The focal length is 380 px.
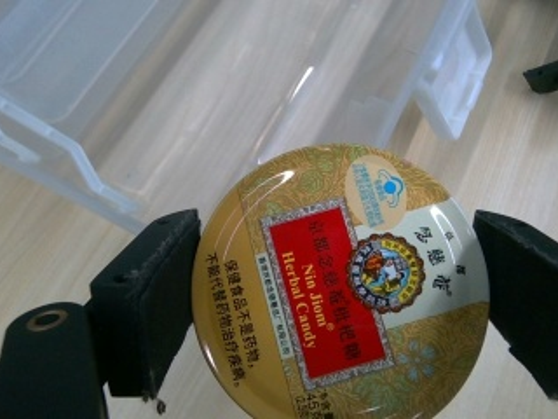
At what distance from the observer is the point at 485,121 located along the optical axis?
0.271 m

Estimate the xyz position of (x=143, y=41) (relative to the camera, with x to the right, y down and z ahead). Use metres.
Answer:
(-0.110, -0.137, 0.312)

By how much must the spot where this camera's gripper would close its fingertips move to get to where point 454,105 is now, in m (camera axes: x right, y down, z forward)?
(0.081, -0.065, 0.094)

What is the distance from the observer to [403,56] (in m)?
0.293

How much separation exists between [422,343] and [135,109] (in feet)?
0.908

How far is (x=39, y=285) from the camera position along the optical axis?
10.11 inches

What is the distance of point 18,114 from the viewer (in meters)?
0.147

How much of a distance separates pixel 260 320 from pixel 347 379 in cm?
2.2

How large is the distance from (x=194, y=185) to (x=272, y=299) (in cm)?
20.0

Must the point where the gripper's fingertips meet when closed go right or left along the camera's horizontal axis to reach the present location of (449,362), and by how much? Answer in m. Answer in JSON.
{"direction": "right", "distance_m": 0.019}

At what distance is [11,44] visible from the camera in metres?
0.320

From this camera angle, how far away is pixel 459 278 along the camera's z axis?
8.0 cm

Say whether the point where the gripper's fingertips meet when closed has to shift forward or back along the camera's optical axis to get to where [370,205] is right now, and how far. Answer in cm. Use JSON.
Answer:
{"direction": "back", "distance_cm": 2.8}

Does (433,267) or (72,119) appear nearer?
(433,267)

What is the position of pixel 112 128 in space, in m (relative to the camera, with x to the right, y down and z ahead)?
(-0.124, -0.061, 0.289)

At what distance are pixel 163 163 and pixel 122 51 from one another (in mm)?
108

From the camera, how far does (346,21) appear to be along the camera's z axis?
1.003ft

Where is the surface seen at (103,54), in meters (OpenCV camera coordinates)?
(-0.141, -0.125, 0.311)

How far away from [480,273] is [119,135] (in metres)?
0.272

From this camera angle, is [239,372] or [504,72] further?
[504,72]

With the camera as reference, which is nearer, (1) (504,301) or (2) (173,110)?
(1) (504,301)

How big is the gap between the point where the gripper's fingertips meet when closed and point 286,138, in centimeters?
17.5

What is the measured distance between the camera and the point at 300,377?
7.9 cm

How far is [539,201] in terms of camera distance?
0.248 m
